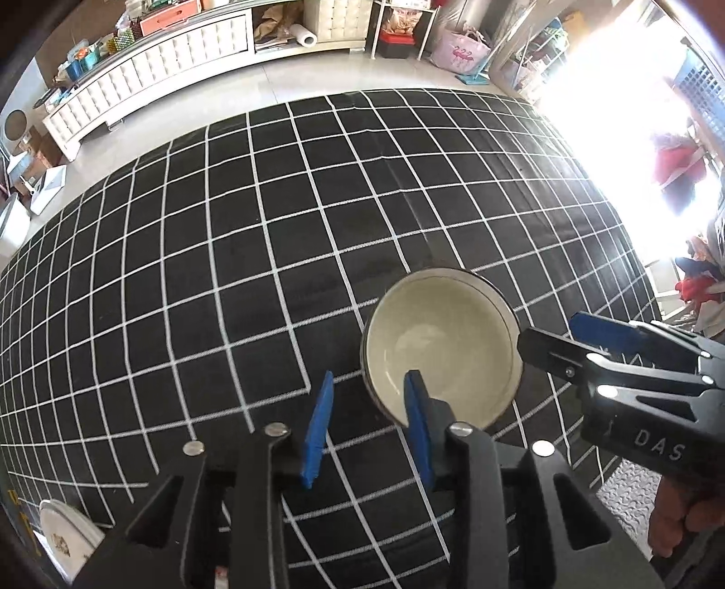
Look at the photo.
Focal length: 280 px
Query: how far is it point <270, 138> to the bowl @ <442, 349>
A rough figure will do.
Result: 0.27 m
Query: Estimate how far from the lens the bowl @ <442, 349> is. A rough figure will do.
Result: 0.18 m
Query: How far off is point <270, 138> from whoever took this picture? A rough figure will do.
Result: 0.25 m
